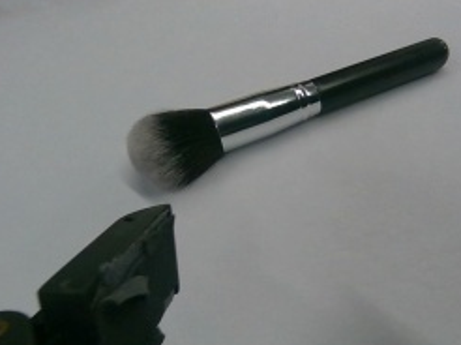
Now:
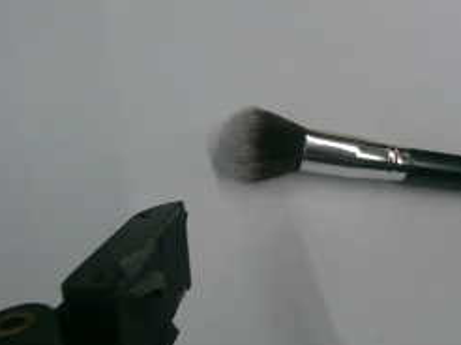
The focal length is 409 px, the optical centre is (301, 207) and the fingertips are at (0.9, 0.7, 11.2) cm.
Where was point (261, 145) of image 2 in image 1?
[173, 142]
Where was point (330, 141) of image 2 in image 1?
[236, 107]
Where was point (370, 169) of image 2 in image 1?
[286, 114]
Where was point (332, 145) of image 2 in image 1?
[239, 110]
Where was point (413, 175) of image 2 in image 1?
[327, 100]
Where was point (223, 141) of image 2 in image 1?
[136, 160]
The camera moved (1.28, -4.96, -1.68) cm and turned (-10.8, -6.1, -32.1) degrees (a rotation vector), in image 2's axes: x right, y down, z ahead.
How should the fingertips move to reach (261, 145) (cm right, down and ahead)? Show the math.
Match in image 1: (173, 142)
Lens distortion: small
With the camera's turn undone = (173, 142) rotated by (10.8, 6.1, 32.1) degrees = (288, 16)
Disparity in y = 16 - 145 = -129 px
Pixels from centre = 16 - 207 = -191 px
Depth = (focal length * move down - pixels from centre * move ahead) / disparity = (409 * (-4.96) - (-191) * (-1.68)) / (-129) = (-2028.64 - 320.88) / (-129) = -2349.52 / (-129) = 18.2 cm
Right of the camera = (x - centre x) * depth / focal length = (261 - 301) * 18.2 / 409 = -1.8 cm
Down from the camera = (y - centre y) * depth / focal length = (145 - 207) * 18.2 / 409 = -2.8 cm
From the fingertips = (right, down, depth) - fingertips = (-1.8, -2.8, 18.2) - (0.9, 0.7, 11.2) = (-2.7, -3.5, 7.0) cm
Between the fingers? no
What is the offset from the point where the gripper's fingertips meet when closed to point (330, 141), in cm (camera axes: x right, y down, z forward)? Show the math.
Match in image 1: (236, 107)
Lens distortion: small
With the camera's turn undone = (236, 107) rotated by (10.8, 6.1, 32.1) degrees = (364, 16)
Disparity in y = 16 - 141 = -125 px
Pixels from centre = 16 - 207 = -191 px
Depth = (focal length * move down - pixels from centre * move ahead) / disparity = (409 * (-4.96) - (-191) * (-1.68)) / (-125) = (-2028.64 - 320.88) / (-125) = -2349.52 / (-125) = 18.8 cm
Right of the camera = (x - centre x) * depth / focal length = (330 - 301) * 18.8 / 409 = 1.3 cm
Down from the camera = (y - centre y) * depth / focal length = (141 - 207) * 18.8 / 409 = -3.0 cm
From the fingertips = (right, down, depth) - fingertips = (1.3, -3.0, 18.8) - (0.9, 0.7, 11.2) = (0.4, -3.7, 7.6) cm
Between the fingers? no
